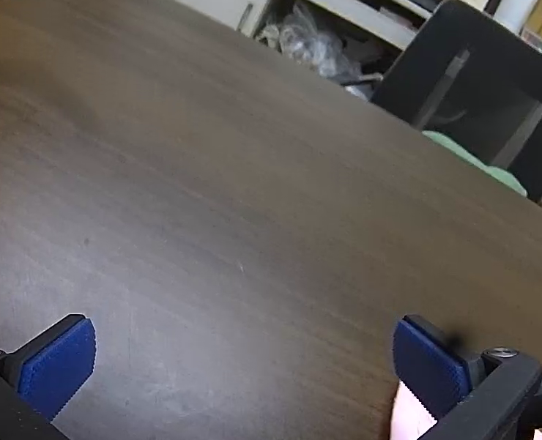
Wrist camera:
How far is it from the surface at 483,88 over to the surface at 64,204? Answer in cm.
106.6 cm

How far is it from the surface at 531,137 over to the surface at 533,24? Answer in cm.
102.9 cm

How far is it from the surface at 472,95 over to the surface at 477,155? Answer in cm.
13.3 cm

